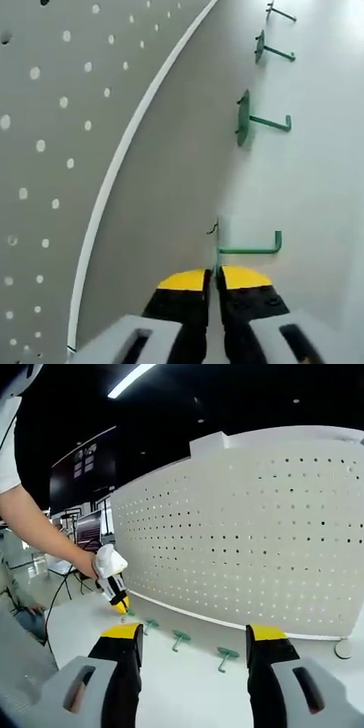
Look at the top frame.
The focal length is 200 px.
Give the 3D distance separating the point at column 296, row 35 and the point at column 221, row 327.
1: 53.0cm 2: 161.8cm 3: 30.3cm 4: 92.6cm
3: 30.3cm
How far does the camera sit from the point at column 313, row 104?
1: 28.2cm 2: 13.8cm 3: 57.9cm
2: 13.8cm
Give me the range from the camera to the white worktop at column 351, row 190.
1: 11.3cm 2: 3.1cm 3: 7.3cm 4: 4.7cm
1: 11.3cm
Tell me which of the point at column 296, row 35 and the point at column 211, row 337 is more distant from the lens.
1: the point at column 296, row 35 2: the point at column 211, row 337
1: the point at column 296, row 35
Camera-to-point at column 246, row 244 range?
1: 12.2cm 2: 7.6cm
1: 12.2cm
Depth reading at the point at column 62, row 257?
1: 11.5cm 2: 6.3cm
1: 11.5cm
